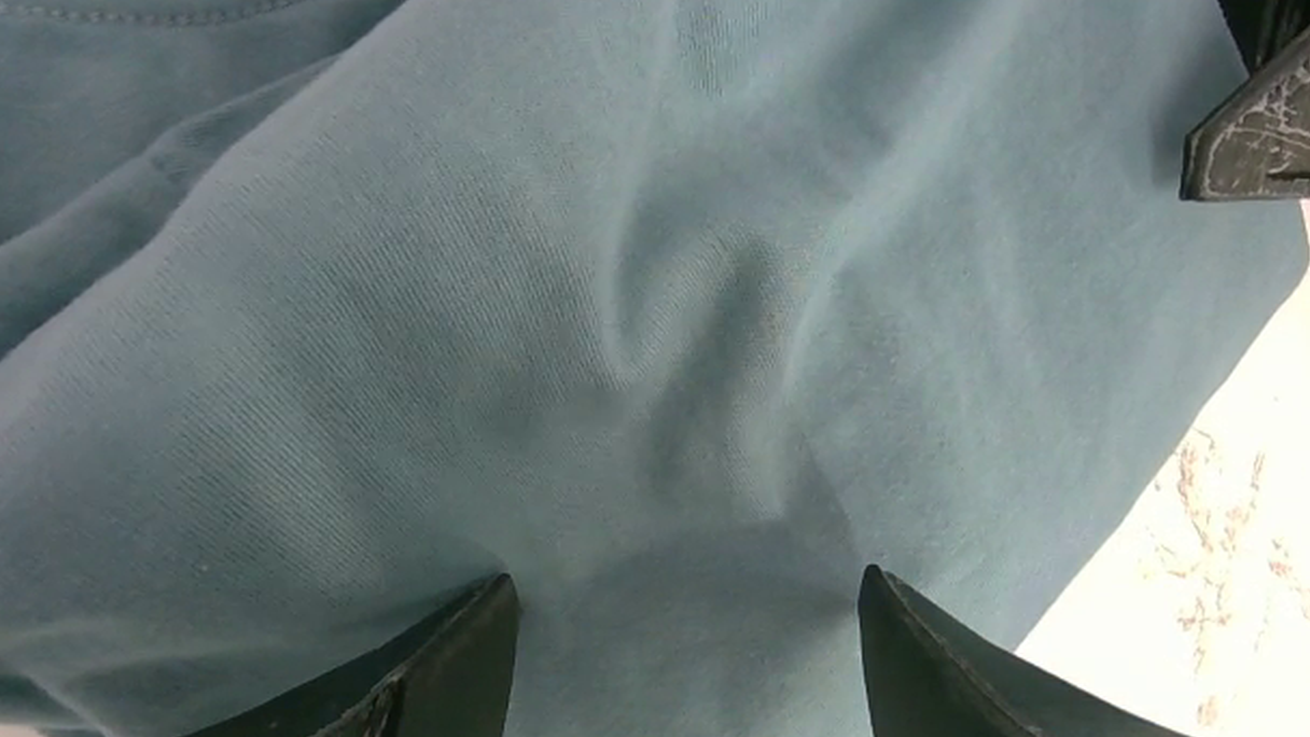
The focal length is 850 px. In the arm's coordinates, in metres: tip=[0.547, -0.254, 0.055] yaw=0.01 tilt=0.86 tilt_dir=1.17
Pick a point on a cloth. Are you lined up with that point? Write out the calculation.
Cloth: pixel (673, 296)
Going straight down, the gripper lands at: (668, 585)
Gap right in the picture ~ -0.003 m
Gap up in the picture ~ 0.051 m
Picture right, in the arm's axes = (cos(yaw), sin(yaw)) = (cos(0.01), sin(0.01)) = (1.000, 0.010)
Picture up, in the arm's axes = (-sin(yaw), cos(yaw)) = (-0.010, 1.000)
Move = gap right * picture right + gap up * picture up = -0.003 * (1.000, 0.010) + 0.051 * (-0.010, 1.000) = (-0.004, 0.051) m
Target = tip + move = (0.547, -0.254) + (-0.004, 0.051) = (0.543, -0.203) m
Length of the move = sqrt((-0.004)**2 + 0.051**2) = 0.051 m
Lined up (within 0.02 m)? 0.051 >= 0.02, so no
